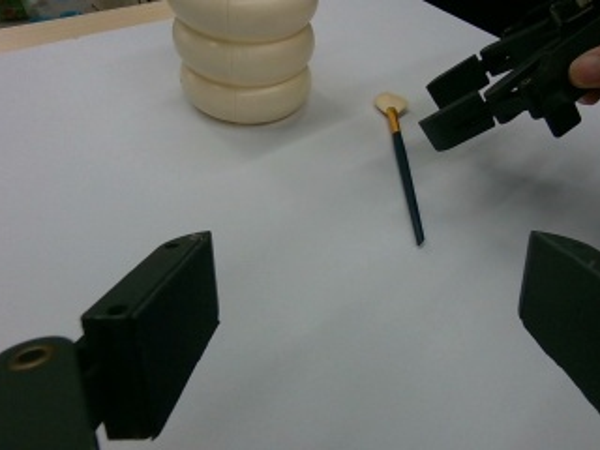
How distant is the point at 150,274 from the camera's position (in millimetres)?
80

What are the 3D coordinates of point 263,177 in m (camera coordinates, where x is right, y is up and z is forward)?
(-0.025, 0.033, 0.286)

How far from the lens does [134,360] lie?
69mm

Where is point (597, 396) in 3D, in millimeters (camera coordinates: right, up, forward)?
(56, -33, 72)

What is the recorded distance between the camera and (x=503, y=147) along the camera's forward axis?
32.5 cm

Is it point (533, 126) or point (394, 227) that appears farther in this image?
point (533, 126)

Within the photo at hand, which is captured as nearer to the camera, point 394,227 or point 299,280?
point 299,280

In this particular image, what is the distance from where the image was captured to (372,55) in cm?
41.6

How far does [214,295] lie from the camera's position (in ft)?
0.322

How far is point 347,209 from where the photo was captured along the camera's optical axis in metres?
0.270

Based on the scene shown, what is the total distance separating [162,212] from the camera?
259 millimetres

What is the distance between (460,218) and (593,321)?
0.206 meters

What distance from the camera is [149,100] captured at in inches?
13.37

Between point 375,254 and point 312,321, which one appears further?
point 375,254

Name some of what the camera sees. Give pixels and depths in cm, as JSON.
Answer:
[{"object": "holder", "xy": [242, 57], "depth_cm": 27.5}]

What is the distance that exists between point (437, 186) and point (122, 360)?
261 millimetres

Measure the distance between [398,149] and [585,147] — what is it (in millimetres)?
177

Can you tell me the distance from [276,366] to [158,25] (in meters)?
0.381
